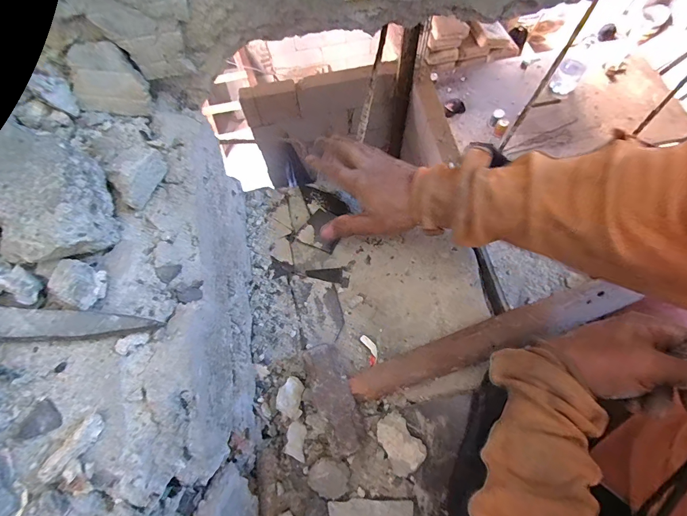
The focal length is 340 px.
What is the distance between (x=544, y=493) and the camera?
25.1 cm

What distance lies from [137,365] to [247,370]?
5.13 inches

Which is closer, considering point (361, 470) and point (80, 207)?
point (80, 207)

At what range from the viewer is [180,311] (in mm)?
223

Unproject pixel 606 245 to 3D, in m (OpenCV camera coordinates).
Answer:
(0.208, -0.010, 0.271)

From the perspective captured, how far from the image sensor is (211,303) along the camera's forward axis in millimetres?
254

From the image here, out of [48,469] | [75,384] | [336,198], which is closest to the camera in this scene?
[48,469]

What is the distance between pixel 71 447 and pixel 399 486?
265 mm

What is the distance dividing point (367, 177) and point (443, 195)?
0.080 m

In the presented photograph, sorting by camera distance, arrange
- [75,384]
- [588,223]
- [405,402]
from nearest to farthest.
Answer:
[75,384]
[588,223]
[405,402]

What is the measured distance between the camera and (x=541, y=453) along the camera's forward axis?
260 mm

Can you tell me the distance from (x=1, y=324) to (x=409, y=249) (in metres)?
0.358

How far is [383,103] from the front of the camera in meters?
2.073

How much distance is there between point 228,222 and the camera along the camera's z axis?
13.46 inches

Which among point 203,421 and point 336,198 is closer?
point 203,421

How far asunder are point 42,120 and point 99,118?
1.47 inches

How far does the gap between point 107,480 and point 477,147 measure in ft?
1.164

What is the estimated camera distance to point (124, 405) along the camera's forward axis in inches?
7.61

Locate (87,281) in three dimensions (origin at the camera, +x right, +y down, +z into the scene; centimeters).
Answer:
(-15.1, 1.4, 20.3)

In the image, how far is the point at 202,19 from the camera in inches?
9.95

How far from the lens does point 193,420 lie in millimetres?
201

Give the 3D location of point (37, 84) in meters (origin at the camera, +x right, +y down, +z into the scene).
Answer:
(-0.222, -0.126, 0.250)

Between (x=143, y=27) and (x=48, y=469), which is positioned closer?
(x=48, y=469)
